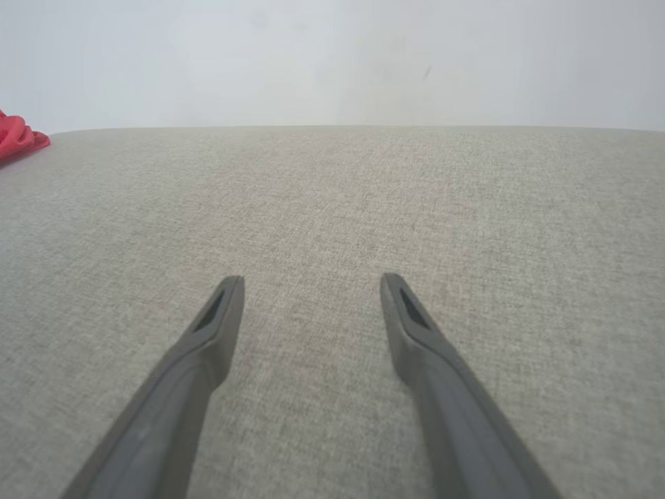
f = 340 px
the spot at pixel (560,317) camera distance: 9.7 centimeters.
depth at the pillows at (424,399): Pillows not visible.
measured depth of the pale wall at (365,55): 45.5 centimeters.
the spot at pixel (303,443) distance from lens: 7.8 centimeters.
